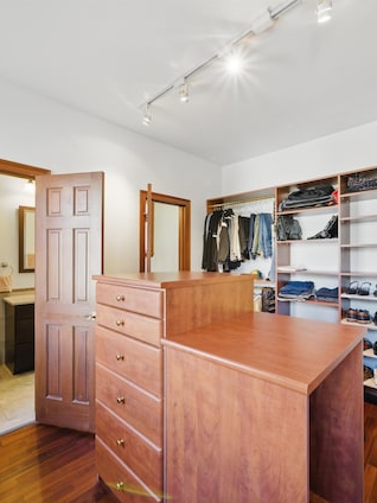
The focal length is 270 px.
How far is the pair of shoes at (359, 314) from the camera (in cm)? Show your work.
Edge pixels: (345, 314), (370, 317)
True size ≈ 26.1 cm
Size in pixels = √((370 − 345)² + (317 − 314)²) = 25 px
Distance from the camera = focal length × true size ÷ size in pixels = 270 × 26.1 ÷ 25 = 281.9 cm
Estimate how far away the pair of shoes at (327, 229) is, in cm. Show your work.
Edge pixels: (309, 239), (337, 215)
True size ≈ 39.9 cm
Size in pixels = √((337 − 309)² + (239 − 215)²) = 37 px
Distance from the camera = focal length × true size ÷ size in pixels = 270 × 39.9 ÷ 37 = 291.2 cm
